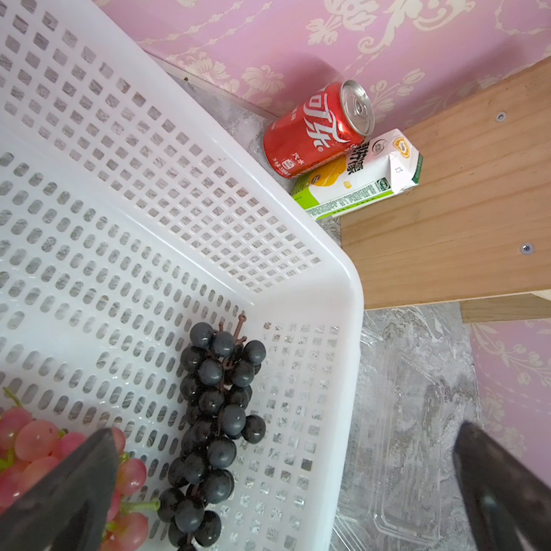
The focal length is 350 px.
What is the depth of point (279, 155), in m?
0.382
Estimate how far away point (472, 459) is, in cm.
8.7
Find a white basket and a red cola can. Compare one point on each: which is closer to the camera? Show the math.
White basket: pixel (115, 229), depth ≈ 26.7 cm
Red cola can: pixel (327, 125), depth ≈ 33.0 cm
Compare the depths: 26.7 < 33.0
Closer to the camera: white basket
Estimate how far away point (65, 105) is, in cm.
22.1
